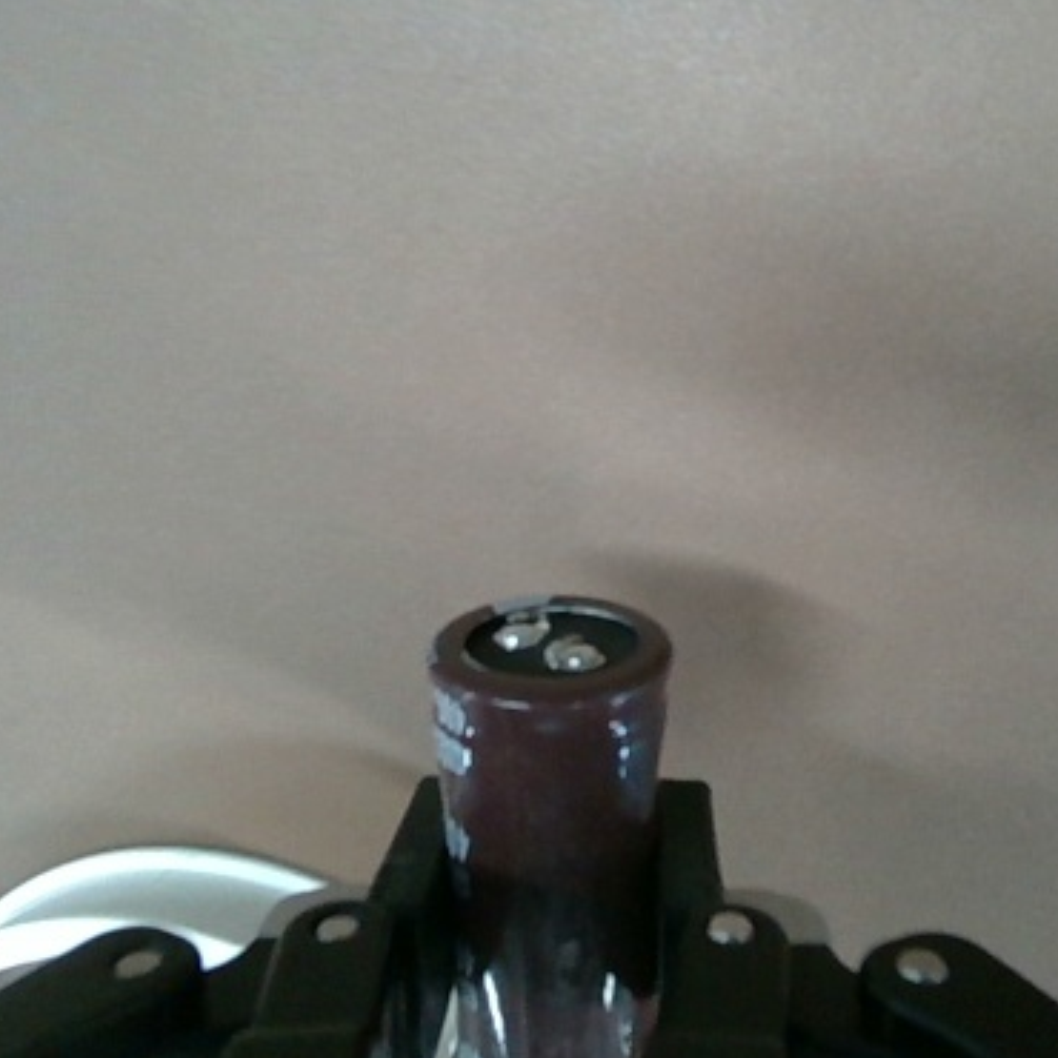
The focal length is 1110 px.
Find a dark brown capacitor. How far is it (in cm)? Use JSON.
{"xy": [544, 842], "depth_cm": 12.8}
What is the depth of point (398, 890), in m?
0.129
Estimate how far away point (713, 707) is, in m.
0.182
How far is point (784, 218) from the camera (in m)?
0.159
